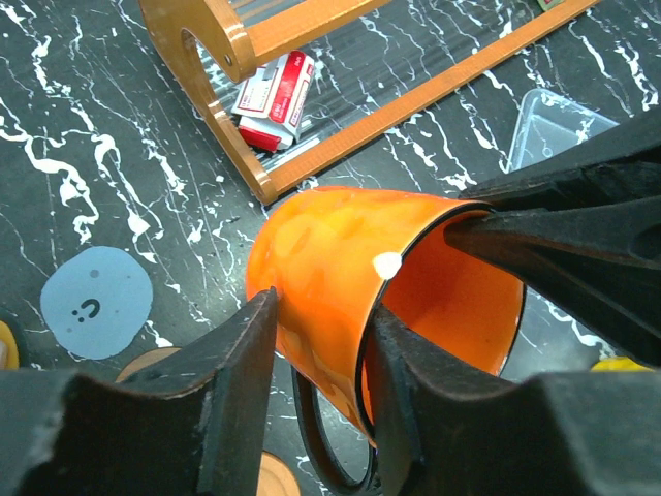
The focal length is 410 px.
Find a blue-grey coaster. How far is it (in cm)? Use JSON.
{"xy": [97, 299], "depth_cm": 32.5}
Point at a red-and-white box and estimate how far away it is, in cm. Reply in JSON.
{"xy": [272, 97], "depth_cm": 34.2}
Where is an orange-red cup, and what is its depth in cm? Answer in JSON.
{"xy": [341, 250], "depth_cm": 12.8}
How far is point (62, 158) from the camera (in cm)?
33.8
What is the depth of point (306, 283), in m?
0.13
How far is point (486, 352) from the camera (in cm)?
16.4
